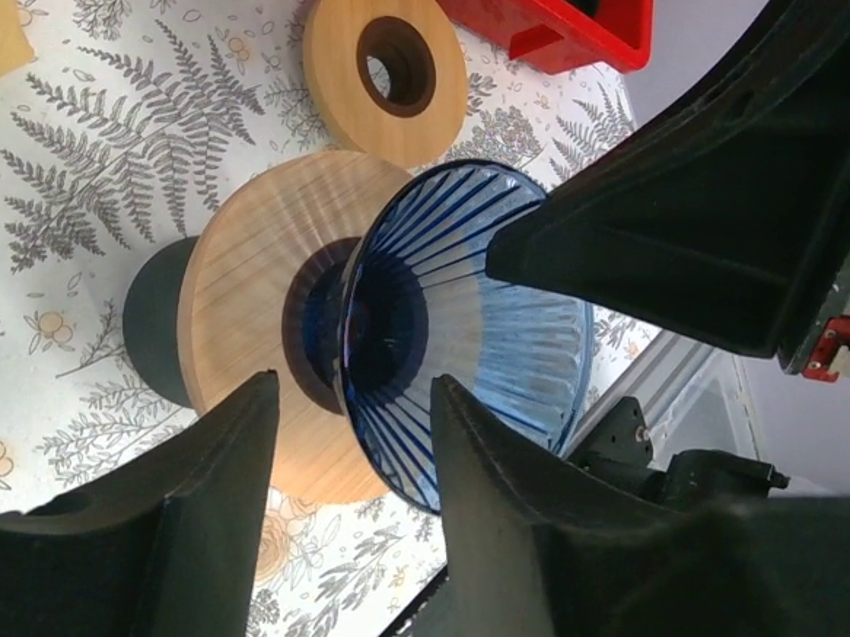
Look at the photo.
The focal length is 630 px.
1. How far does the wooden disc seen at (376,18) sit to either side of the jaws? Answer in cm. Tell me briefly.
I'd say 0.9 centimetres right.
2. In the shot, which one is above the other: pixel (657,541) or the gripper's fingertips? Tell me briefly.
In the shot, the gripper's fingertips are above pixel (657,541).
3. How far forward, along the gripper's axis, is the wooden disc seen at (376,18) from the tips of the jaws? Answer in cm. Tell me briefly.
Looks like 28.8 centimetres.
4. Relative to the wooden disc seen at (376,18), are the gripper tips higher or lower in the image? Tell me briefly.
In the image, the gripper tips appear lower than the wooden disc seen at (376,18).
